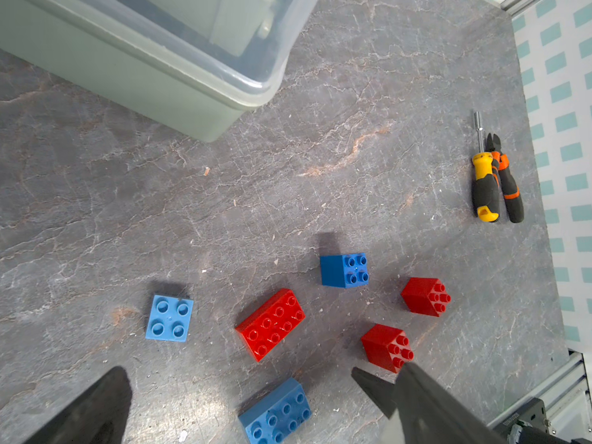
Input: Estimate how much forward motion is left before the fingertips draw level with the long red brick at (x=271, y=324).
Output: about 5.0 inches
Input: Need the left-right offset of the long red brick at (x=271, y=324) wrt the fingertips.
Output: right by 0.4 inches
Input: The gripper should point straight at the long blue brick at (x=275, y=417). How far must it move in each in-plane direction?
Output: right by 0.6 inches; down by 6.5 inches
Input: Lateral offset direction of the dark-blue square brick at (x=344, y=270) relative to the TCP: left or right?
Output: right
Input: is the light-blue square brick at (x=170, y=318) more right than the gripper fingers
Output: no
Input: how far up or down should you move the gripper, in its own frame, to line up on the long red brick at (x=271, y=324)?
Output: down by 3.9 inches
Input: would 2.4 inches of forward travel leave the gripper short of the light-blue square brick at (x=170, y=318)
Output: yes
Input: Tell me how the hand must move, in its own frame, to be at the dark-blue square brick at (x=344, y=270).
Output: right by 3.5 inches; down by 2.7 inches; forward by 6.6 inches
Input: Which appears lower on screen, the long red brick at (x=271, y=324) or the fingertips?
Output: the fingertips
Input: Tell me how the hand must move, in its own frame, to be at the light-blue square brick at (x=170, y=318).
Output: left by 2.8 inches; down by 2.7 inches; forward by 4.0 inches
